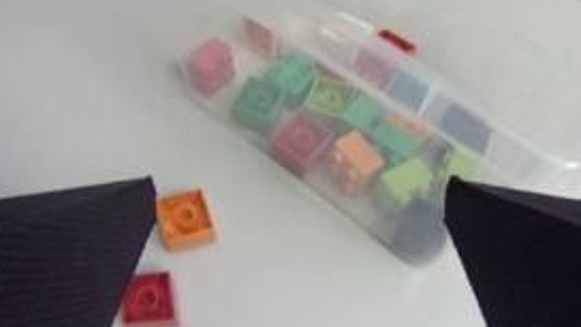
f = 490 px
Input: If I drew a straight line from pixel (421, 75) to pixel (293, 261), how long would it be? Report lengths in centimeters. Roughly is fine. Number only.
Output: 18
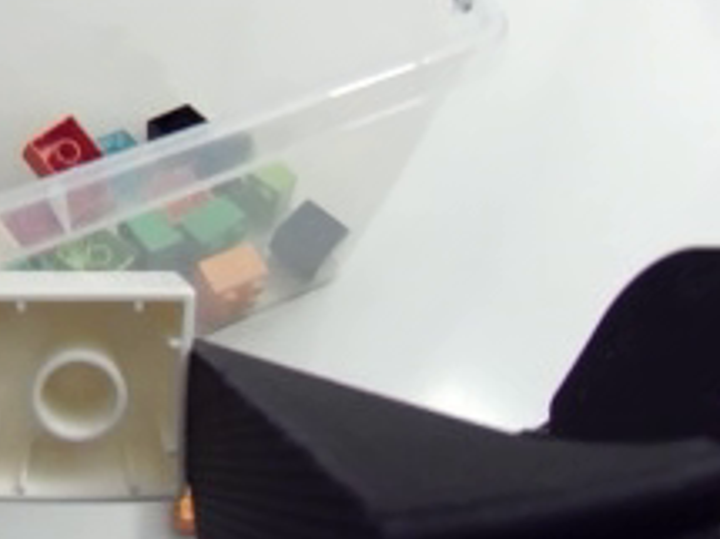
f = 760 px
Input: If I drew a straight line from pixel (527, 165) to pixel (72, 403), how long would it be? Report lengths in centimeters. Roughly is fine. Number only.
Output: 48
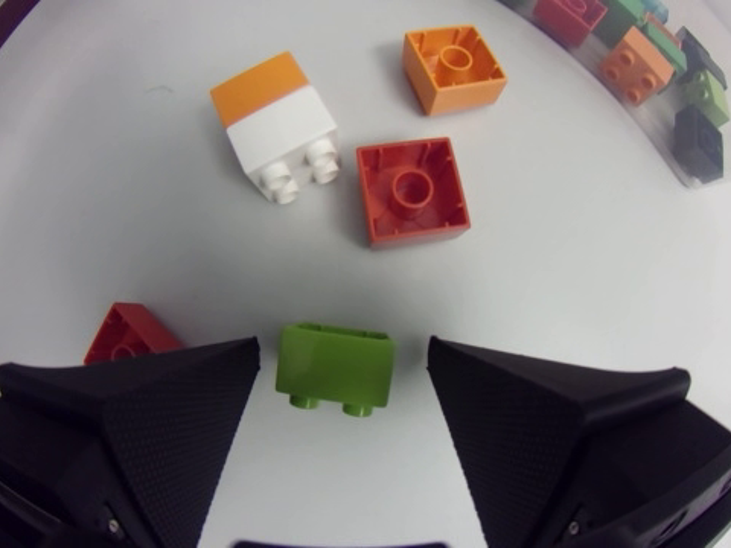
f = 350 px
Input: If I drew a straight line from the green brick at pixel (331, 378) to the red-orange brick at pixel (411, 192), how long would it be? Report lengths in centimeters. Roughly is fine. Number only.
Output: 7
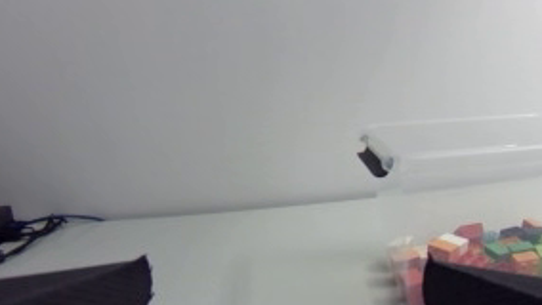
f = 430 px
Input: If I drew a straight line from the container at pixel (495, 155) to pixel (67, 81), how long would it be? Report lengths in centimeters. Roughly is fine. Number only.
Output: 73
